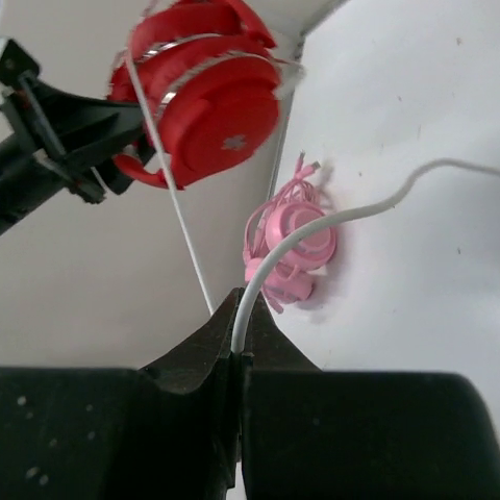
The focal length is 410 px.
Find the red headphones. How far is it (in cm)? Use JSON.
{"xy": [207, 70], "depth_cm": 23.7}
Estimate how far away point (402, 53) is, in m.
0.560
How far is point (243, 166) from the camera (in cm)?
89.5
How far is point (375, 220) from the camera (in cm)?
53.4
